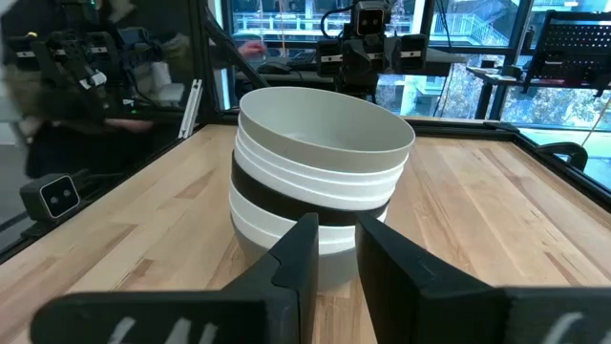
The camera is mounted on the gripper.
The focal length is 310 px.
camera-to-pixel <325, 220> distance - 9in
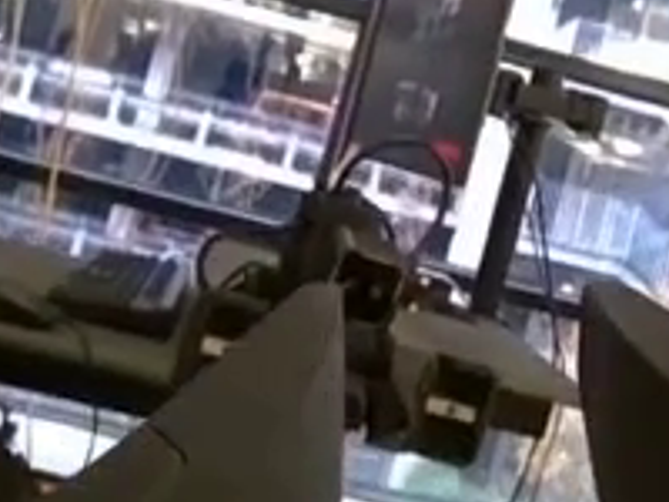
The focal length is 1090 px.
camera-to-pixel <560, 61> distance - 166in
